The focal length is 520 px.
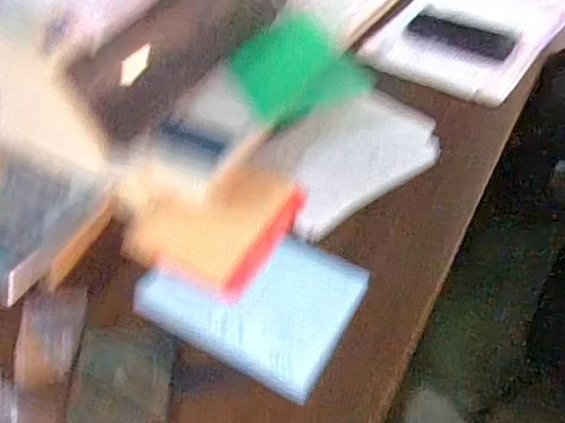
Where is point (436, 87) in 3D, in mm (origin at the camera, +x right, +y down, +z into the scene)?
(207, -167, 705)

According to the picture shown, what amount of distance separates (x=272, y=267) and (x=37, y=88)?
0.34 m

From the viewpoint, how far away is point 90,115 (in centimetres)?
54.1

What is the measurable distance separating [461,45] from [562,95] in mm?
616

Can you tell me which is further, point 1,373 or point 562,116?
point 562,116

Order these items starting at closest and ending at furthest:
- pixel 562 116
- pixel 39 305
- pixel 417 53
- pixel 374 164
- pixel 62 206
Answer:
pixel 39 305 < pixel 62 206 < pixel 374 164 < pixel 417 53 < pixel 562 116

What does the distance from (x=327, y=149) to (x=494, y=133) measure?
8.15 inches

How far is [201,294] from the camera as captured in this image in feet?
1.73

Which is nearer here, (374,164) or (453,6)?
(374,164)

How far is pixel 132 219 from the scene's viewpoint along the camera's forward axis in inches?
21.95

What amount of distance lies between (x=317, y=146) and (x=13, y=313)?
374 millimetres

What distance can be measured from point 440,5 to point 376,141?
1.028 feet

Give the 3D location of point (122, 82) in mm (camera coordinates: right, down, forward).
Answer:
(-192, -156, 631)

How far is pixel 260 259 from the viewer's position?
21.40 inches

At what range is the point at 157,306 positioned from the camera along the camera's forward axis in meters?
0.52

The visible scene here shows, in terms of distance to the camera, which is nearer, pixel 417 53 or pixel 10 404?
pixel 10 404

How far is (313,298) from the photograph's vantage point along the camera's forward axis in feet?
1.67

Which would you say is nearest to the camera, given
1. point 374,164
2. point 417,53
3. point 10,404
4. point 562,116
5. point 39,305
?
point 10,404

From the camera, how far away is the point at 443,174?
24.78 inches

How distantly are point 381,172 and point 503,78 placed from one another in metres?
0.23

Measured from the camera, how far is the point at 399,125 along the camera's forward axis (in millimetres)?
668

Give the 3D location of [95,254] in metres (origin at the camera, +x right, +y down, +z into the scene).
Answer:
(-0.194, 0.045, 0.543)

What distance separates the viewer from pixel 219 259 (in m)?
0.54
